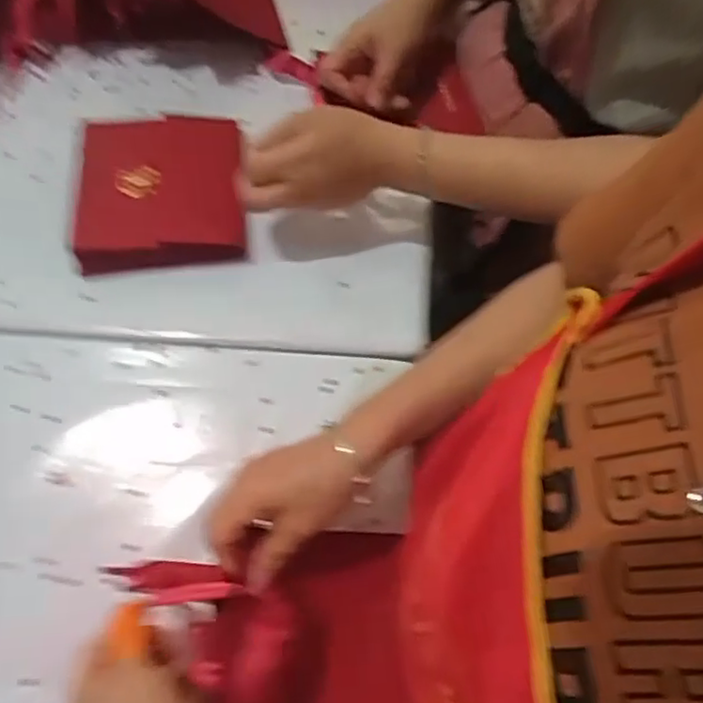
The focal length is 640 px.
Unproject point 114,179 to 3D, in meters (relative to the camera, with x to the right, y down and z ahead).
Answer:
(-0.205, -0.149, 0.555)

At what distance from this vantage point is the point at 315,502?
39.0cm

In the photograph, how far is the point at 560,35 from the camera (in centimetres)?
47.7

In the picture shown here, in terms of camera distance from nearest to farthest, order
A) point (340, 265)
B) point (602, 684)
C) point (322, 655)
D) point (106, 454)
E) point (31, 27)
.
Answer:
point (602, 684)
point (322, 655)
point (106, 454)
point (340, 265)
point (31, 27)

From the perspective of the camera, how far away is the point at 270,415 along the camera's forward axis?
1.683ft

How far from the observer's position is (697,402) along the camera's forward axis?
7.78 inches

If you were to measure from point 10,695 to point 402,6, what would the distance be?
61.5 cm

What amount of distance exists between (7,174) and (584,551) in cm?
59.0

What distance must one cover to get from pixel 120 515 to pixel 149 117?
362 mm

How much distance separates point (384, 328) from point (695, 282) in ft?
1.09

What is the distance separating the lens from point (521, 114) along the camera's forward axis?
0.56m

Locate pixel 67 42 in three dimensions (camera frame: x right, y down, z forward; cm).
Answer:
(-27.9, -30.3, 63.0)

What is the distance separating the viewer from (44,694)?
44.0 cm

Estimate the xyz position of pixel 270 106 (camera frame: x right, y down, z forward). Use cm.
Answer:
(-8.0, -24.0, 62.8)

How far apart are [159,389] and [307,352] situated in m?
0.12

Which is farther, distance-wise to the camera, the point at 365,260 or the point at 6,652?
the point at 365,260

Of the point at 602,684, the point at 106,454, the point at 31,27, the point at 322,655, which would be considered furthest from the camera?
the point at 31,27

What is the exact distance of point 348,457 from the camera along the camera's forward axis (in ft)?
1.30

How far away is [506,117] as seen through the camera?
0.57 m

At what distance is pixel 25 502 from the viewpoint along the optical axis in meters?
0.48

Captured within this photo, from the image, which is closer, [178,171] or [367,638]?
[367,638]

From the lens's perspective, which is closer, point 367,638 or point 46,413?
point 367,638

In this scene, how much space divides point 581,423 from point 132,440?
384 mm
